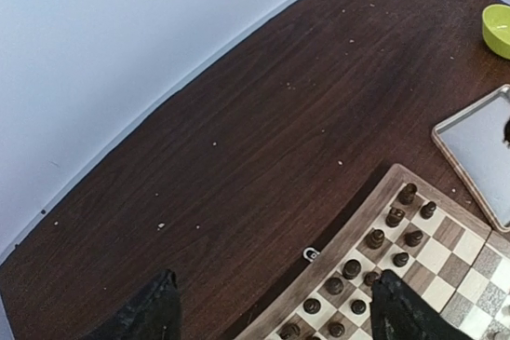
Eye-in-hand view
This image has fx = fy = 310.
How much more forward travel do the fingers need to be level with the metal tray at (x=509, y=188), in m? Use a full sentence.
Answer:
In the gripper's forward direction, the gap from the tips to the metal tray at (x=509, y=188) measures 0.198 m.
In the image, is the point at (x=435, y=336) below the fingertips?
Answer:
Yes.
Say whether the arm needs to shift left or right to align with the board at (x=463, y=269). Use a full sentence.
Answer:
For alignment with the board at (x=463, y=269), the direction of travel is right.
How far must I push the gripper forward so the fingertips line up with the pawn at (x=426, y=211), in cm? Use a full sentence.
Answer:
The gripper's remaining advance to be level with the pawn at (x=426, y=211) is 17.1 cm.
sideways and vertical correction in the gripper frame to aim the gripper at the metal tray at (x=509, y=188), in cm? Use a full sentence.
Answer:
The alignment correction needed for the metal tray at (x=509, y=188) in the gripper's frame is 30.2 cm to the right and 11.9 cm down.
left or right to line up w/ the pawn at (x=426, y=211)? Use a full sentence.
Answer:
Relative to my fingers, the pawn at (x=426, y=211) is on my right.
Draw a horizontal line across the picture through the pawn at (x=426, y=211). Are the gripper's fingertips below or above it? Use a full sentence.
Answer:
The gripper's fingertips appear below the pawn at (x=426, y=211) in the picture.
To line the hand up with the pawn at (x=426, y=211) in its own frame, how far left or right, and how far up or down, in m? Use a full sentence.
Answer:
In gripper coordinates, pointing the fingers straight at the pawn at (x=426, y=211) calls for a shift of 0.160 m to the right and 0.118 m down.
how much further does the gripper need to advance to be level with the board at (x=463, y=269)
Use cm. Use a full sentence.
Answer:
Counting only the direction the gripper points, the board at (x=463, y=269) is ahead of the jaw tips by 11.9 cm.
